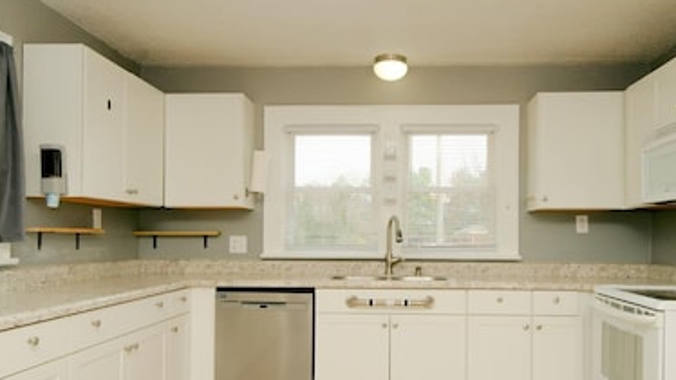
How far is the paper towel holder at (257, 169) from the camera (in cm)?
378.7
